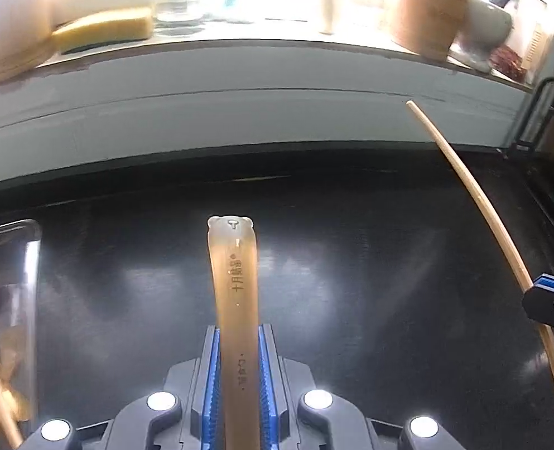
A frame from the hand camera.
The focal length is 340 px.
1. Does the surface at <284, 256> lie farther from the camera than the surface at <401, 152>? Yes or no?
no
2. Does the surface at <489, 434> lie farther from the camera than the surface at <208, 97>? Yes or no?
no
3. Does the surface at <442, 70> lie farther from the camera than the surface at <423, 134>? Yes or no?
no
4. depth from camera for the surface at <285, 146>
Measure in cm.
41.6 centimetres
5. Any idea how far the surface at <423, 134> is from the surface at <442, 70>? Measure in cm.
10.5 centimetres
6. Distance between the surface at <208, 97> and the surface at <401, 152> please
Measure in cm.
27.8 centimetres
